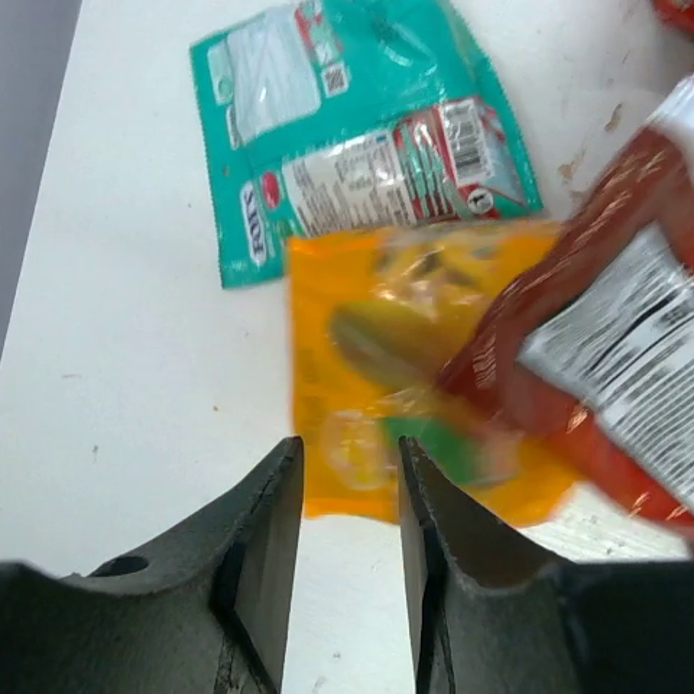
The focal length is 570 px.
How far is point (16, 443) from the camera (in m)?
0.359
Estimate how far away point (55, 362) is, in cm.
34.8
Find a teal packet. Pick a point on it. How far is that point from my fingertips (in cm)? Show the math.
Where the fingertips would meet: at (352, 445), depth ≈ 14.8 cm
Teal packet: at (346, 130), depth ≈ 26.5 cm
Forward = object depth - fingertip depth = 26.5 - 14.8 = 11.7 cm
Right of the fingertips ≈ -1.0 cm
Down from the fingertips ≈ -12.9 cm
Total distance = sqrt(forward^2 + right^2 + down^2) = sqrt(11.7^2 + (-1.0)^2 + (-12.9)^2) = 17.4 cm
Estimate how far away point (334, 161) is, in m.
0.270
